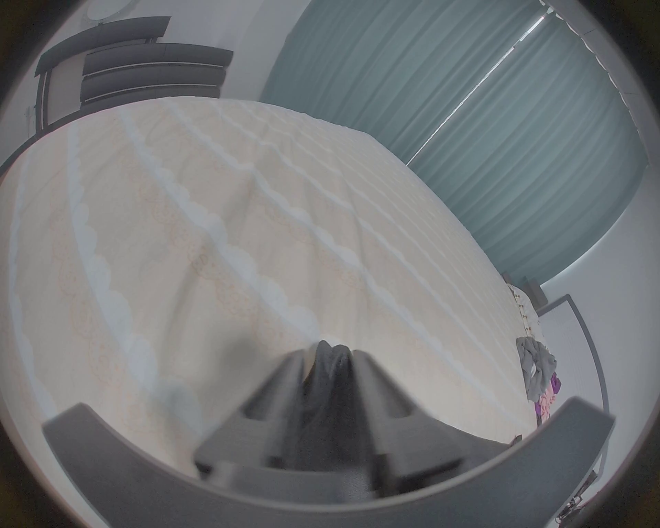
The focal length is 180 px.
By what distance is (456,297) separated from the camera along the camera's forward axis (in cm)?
26.4

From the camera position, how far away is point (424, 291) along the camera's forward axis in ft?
0.693

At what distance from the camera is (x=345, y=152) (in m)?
0.388

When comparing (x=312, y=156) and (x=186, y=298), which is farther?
(x=312, y=156)

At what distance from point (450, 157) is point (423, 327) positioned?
144.8cm

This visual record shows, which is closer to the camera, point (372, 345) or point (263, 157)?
point (372, 345)

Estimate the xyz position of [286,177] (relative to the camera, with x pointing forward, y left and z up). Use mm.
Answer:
(193, 49, 102)

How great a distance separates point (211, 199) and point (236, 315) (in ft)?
0.318

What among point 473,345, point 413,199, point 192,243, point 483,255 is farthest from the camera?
point 483,255

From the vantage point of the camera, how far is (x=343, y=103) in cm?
116.1

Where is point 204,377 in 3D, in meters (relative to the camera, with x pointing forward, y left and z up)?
(0.065, 0.059, -0.054)

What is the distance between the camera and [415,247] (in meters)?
0.270

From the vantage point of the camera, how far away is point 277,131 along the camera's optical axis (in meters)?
0.269

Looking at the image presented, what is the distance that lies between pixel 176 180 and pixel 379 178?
40.4 cm

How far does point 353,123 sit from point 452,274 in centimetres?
150.2

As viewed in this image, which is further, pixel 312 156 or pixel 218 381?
pixel 312 156

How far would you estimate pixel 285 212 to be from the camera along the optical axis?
15.7cm

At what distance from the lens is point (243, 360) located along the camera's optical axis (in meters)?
0.080

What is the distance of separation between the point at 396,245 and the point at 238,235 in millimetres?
195

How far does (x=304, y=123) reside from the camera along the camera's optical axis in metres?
0.389

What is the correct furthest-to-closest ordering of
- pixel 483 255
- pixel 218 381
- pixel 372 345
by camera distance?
pixel 483 255 → pixel 372 345 → pixel 218 381

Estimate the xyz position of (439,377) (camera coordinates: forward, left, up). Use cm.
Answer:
(14.5, -11.4, -11.6)

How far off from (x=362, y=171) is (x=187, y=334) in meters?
0.402
